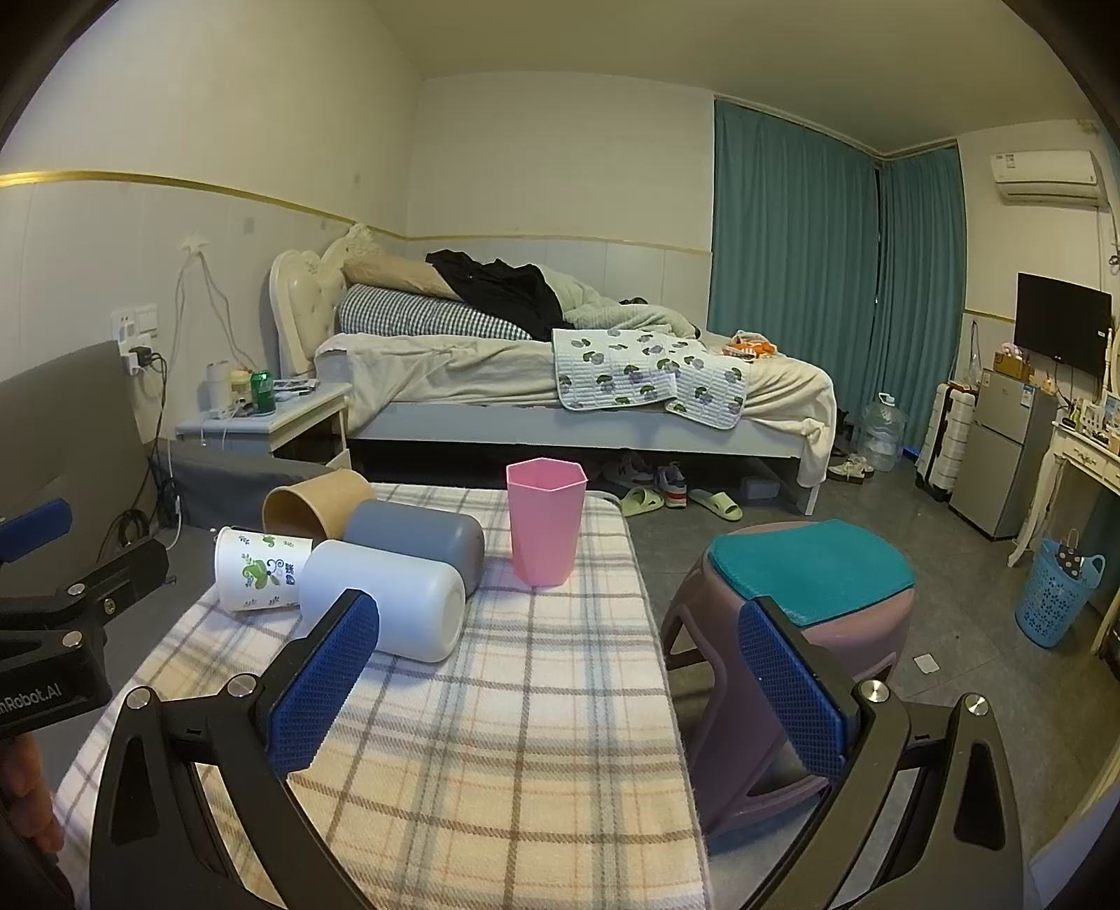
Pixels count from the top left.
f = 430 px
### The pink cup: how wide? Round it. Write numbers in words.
Six centimetres

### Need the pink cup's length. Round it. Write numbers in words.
Eleven centimetres

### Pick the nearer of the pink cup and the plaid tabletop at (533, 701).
The plaid tabletop

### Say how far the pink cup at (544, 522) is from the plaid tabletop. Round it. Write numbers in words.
Fourteen centimetres

